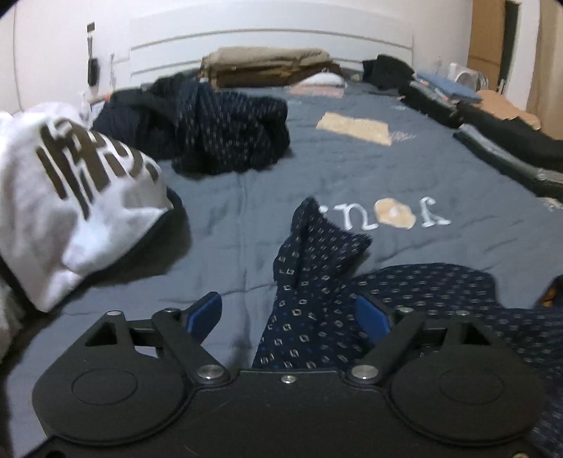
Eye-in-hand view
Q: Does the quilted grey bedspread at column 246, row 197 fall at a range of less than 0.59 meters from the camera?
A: Yes.
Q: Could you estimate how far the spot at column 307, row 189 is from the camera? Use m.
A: Around 0.372 meters.
